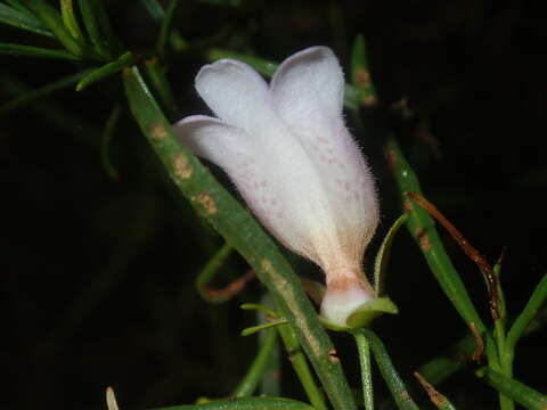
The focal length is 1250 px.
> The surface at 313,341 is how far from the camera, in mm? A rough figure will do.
83 mm.
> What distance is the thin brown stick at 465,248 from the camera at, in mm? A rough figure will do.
89 mm.
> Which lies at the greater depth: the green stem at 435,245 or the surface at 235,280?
The surface at 235,280.
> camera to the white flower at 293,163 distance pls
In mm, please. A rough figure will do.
86 mm.
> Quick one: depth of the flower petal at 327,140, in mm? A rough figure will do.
87 mm.
